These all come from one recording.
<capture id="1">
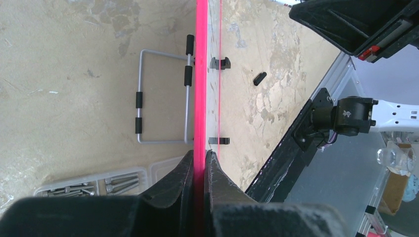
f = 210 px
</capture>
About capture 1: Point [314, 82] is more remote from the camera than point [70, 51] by 12.5 inches.
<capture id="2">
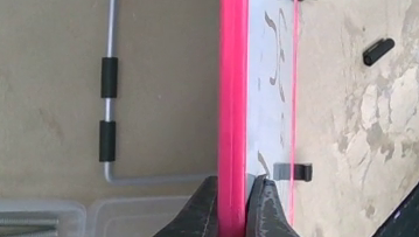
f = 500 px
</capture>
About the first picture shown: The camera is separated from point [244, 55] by 18.3 inches.
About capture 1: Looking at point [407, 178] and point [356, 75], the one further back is point [407, 178].
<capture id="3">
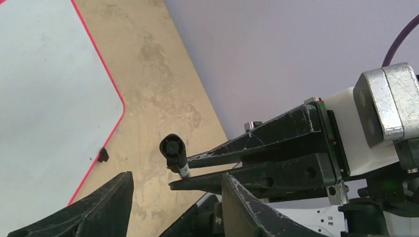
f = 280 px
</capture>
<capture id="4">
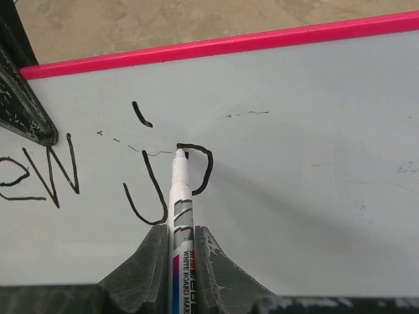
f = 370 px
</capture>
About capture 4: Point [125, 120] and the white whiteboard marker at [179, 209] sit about 2.4 inches from each other.
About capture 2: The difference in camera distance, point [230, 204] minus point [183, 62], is -10.2 inches.
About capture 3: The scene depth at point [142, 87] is 27.4 inches.
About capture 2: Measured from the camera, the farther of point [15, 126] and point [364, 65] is point [364, 65].
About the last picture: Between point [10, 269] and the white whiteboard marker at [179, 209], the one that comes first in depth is the white whiteboard marker at [179, 209].
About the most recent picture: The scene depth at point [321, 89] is 5.9 inches.
